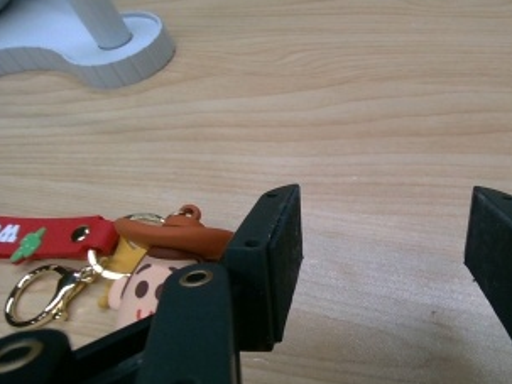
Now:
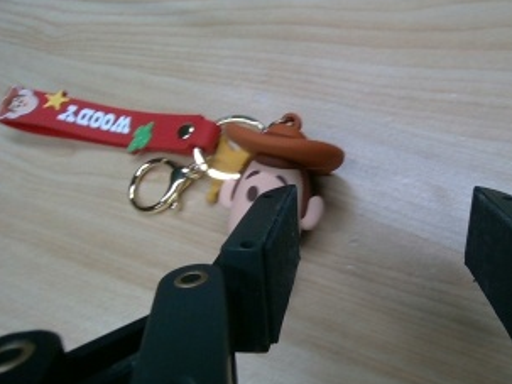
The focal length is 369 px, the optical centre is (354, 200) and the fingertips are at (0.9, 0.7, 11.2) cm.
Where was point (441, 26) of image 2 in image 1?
[339, 120]
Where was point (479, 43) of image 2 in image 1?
[373, 132]
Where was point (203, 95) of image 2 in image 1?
[106, 197]
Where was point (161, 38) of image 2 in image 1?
[68, 146]
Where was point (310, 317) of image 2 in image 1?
out of view
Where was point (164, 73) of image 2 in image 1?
[67, 179]
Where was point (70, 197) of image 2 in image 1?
out of view
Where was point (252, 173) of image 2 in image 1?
[143, 267]
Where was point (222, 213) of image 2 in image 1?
[112, 317]
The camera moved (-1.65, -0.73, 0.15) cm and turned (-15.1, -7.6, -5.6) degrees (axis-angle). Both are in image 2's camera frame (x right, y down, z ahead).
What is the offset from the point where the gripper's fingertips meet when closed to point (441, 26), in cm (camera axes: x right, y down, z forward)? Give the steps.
In image 1: (339, 120)
Lens distortion: small
Without the rotation = (339, 120) rotated by (15.1, 7.6, 5.6) degrees = (403, 10)
Disparity in x = 403 - 441 = -38 px
Pixels from centre = 403 - 354 = 49 px
Depth = (focal length · move right - pixels from centre · move ahead) / disparity = (369 · (-1.65) - 49 · 0.15) / (-38) = (-608.85 - 7.35) / (-38) = -616.2 / (-38) = 16.2 cm
Right of the camera = (x - centre x) · depth / focal length = (441 - 354) · 16.2 / 369 = 3.8 cm
Down from the camera = (y - centre y) · depth / focal length = (26 - 200) · 16.2 / 369 = -7.6 cm
Offset = (right, down, depth) - fingertips = (3.8, -7.6, 16.2) - (0.9, 0.7, 11.2) = (2.9, -8.3, 5.0) cm
Would closing now pinch that exact spot? no
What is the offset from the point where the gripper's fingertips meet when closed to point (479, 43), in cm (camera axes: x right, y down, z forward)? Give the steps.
In image 1: (373, 132)
Lens distortion: small
Without the rotation = (373, 132) rotated by (15.1, 7.6, 5.6) degrees = (439, 26)
Disparity in x = 439 - 479 = -40 px
Pixels from centre = 439 - 354 = 85 px
Depth = (focal length · move right - pixels from centre · move ahead) / disparity = (369 · (-1.65) - 85 · 0.15) / (-40) = (-608.85 - 12.75) / (-40) = -621.6 / (-40) = 15.5 cm
Right of the camera = (x - centre x) · depth / focal length = (479 - 354) · 15.5 / 369 = 5.3 cm
Down from the camera = (y - centre y) · depth / focal length = (43 - 200) · 15.5 / 369 = -6.6 cm
Offset = (right, down, depth) - fingertips = (5.3, -6.6, 15.5) - (0.9, 0.7, 11.2) = (4.4, -7.3, 4.3) cm
Would closing now pinch that exact spot? no
